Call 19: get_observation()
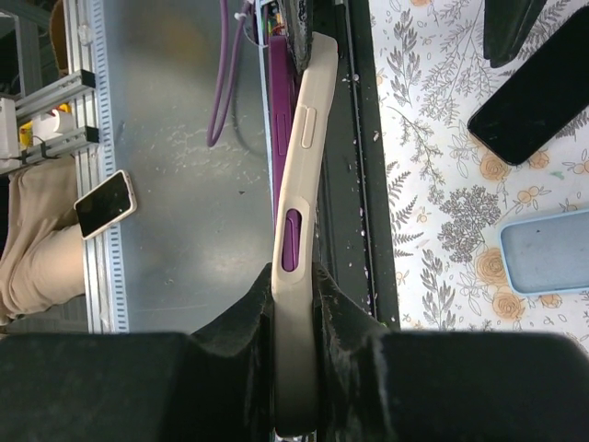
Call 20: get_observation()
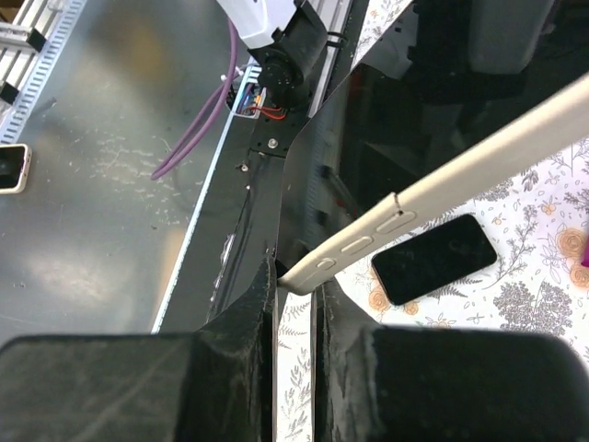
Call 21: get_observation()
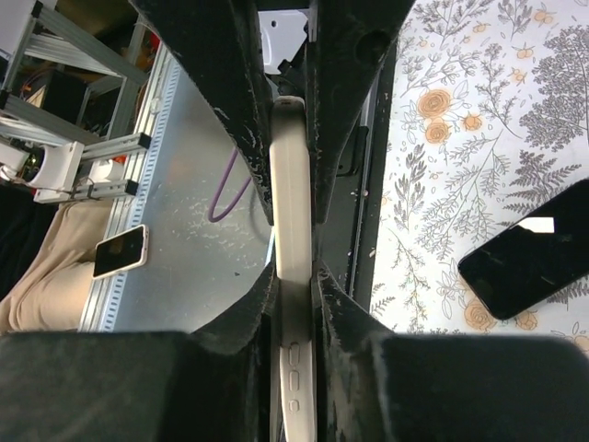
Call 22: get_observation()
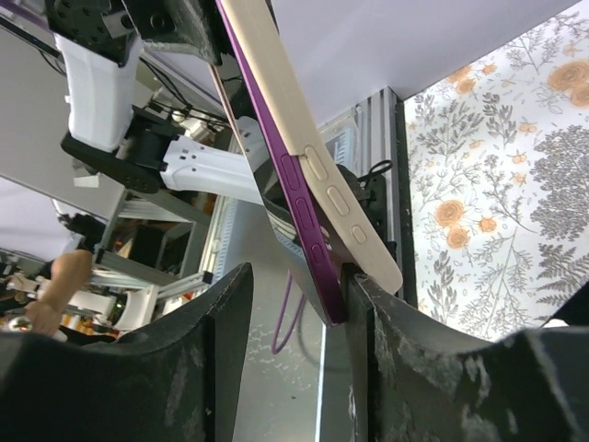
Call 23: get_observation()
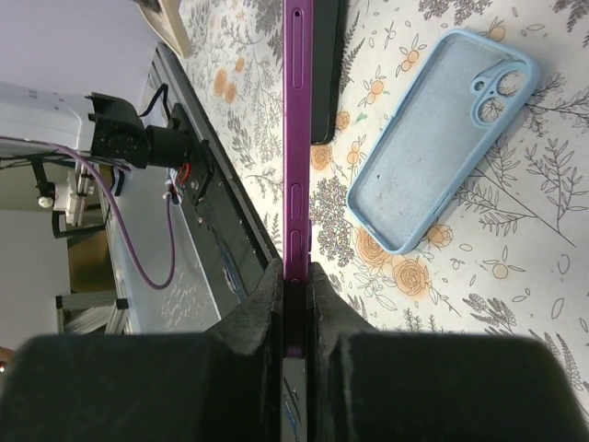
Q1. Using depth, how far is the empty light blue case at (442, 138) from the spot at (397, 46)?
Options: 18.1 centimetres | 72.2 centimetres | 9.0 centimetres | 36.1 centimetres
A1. 9.0 centimetres

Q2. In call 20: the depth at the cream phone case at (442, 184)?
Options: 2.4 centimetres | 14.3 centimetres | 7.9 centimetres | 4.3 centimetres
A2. 7.9 centimetres

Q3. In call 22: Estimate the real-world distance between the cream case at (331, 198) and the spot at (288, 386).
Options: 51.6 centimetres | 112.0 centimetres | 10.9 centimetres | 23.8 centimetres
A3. 51.6 centimetres

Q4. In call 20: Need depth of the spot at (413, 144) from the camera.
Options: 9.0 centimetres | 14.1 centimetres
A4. 9.0 centimetres

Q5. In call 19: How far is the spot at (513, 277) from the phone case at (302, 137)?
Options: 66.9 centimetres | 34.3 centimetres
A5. 34.3 centimetres

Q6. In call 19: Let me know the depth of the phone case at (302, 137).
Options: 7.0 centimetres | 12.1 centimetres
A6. 12.1 centimetres

